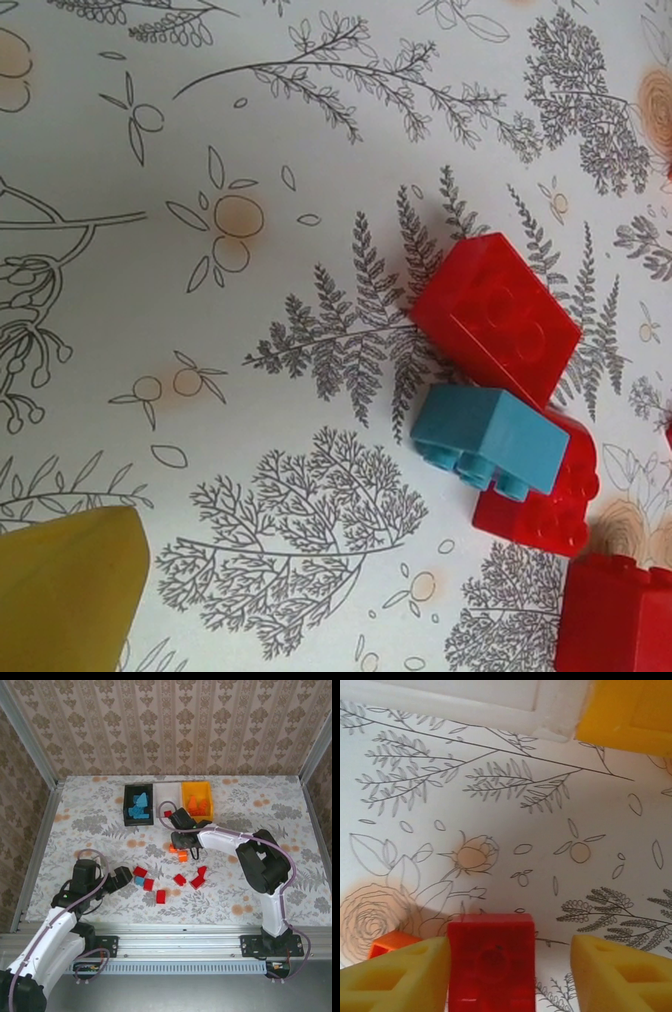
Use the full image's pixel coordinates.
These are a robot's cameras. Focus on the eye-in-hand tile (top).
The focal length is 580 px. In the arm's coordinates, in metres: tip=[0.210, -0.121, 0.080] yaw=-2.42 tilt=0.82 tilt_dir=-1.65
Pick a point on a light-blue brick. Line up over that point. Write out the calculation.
Light-blue brick: at (489, 439)
Going straight down, the gripper lands at: (266, 470)
Error right in the picture ≈ 0.048 m
Error up in the picture ≈ 0.007 m
Picture right, in the arm's axes = (cos(yaw), sin(yaw)) = (cos(-2.42), sin(-2.42)) = (-0.751, -0.661)
Picture up, in the arm's axes = (-sin(yaw), cos(yaw)) = (0.661, -0.751)
Move = error right × picture right + error up × picture up = 0.048 × (-0.751, -0.661) + 0.007 × (0.661, -0.751) = (-0.031, -0.037) m
New position = tip + move = (0.210, -0.121) + (-0.031, -0.037) = (0.179, -0.158) m
Distance to move = √((-0.031)² + (-0.037)²) = 0.048 m
Lined up to begin with (within 0.02 m)? 0.048 ≥ 0.02, so no
